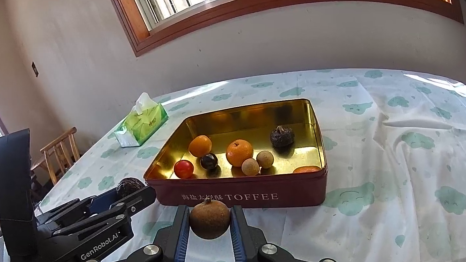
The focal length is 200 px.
Which object has the greater depth, the brown round fruit at (x=209, y=221) or the wooden chair at (x=58, y=154)?
Answer: wooden chair
Checking: how far is the brown round fruit at (x=209, y=221) from the wooden chair at (x=58, y=154) in centimeters? Roughly is fine. Digits only.
Answer: 148
